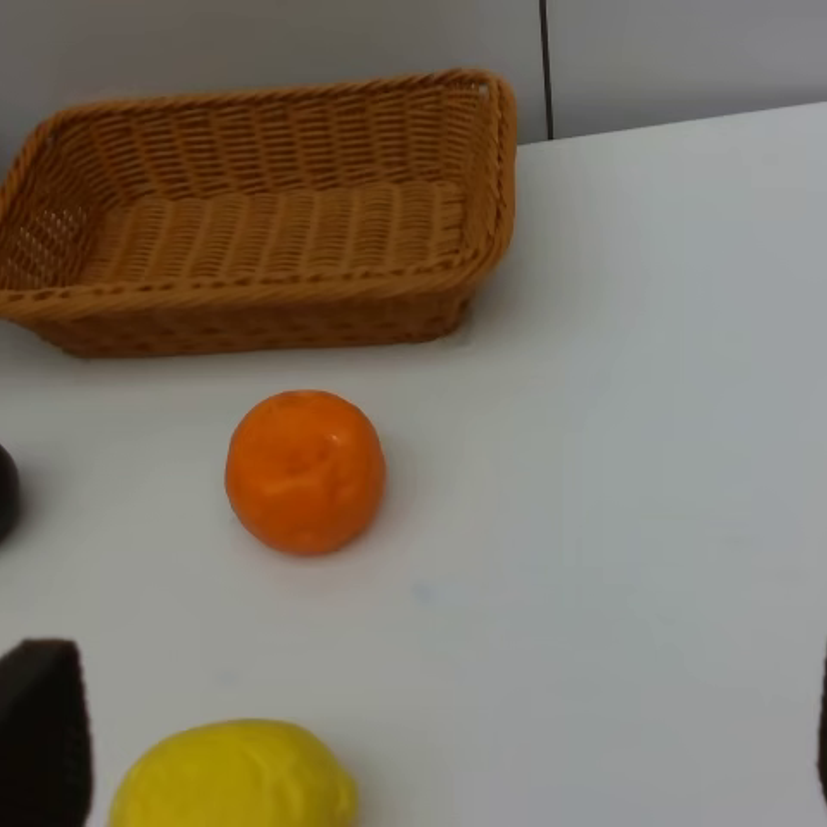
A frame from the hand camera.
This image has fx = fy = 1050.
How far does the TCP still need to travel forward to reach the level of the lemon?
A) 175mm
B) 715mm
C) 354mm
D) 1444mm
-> A
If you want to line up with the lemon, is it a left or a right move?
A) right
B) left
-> B
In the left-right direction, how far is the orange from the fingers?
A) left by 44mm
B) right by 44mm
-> A
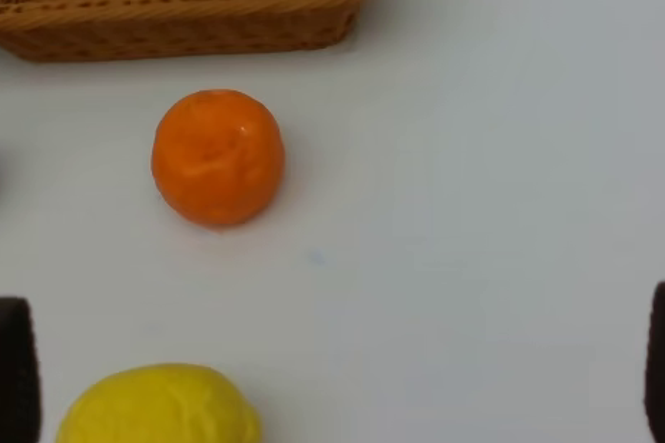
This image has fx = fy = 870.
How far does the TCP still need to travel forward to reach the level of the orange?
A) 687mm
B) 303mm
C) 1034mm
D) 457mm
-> B
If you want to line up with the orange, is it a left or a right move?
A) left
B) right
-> A
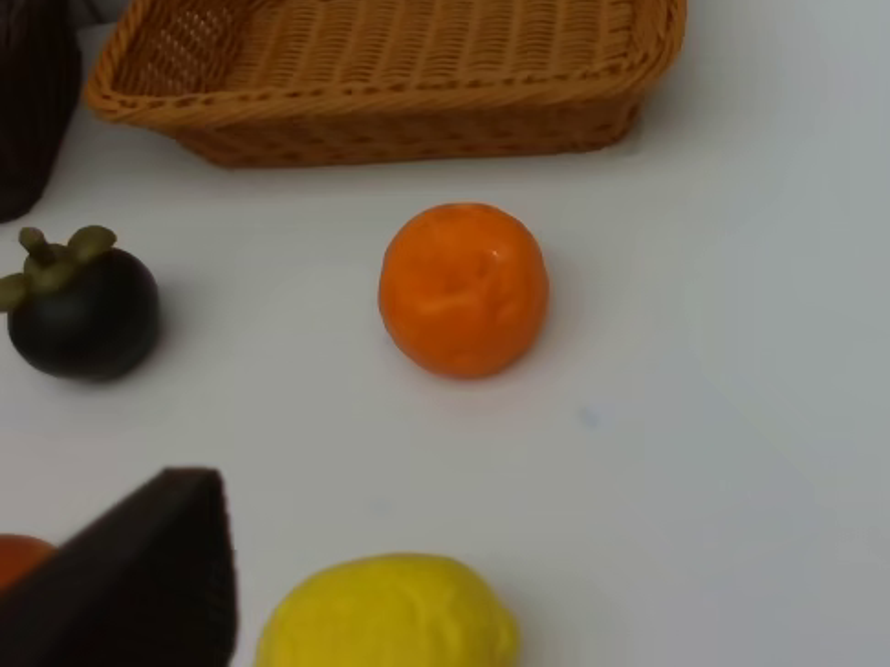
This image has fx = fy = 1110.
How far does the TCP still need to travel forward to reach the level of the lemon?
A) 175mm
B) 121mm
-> A
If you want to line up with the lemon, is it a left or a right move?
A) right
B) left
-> B
